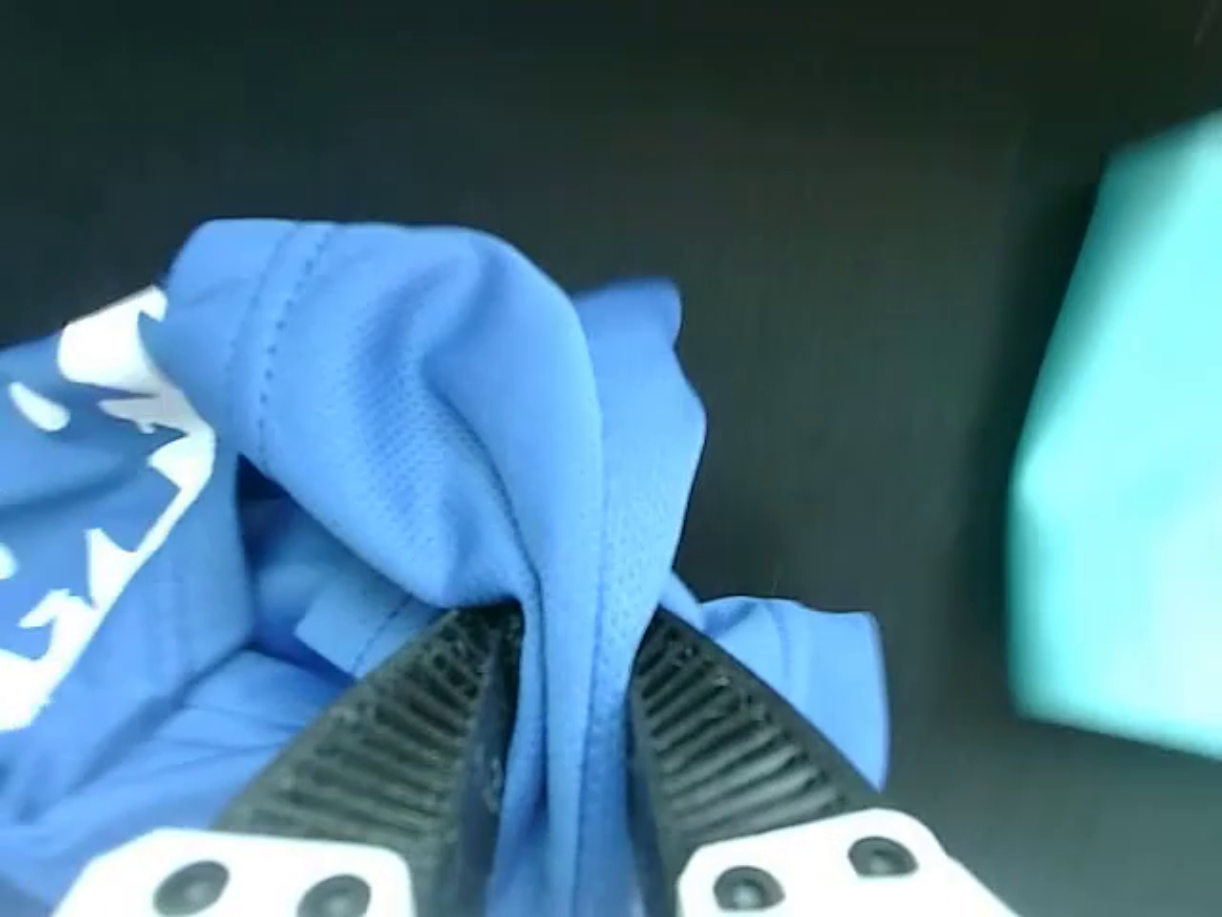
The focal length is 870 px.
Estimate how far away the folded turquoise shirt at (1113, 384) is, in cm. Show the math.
True span ≈ 13.6 cm
Edge pixels: (1113, 161), (1113, 734)
Apparent span = 734 - 161 = 573 px
Distance = focal length * true span / apparent span = 870 * 13.6 / 573 = 20.6 cm
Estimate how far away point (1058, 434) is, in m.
0.20
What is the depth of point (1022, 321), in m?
0.22
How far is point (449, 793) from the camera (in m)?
0.09
